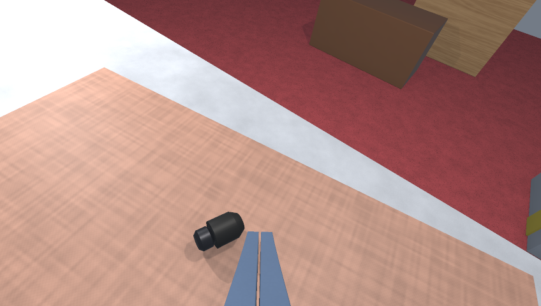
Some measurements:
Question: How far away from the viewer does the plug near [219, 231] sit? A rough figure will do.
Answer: 225 millimetres.

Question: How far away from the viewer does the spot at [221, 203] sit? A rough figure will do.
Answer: 269 millimetres.

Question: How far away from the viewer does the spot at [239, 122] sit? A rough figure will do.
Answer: 352 millimetres.

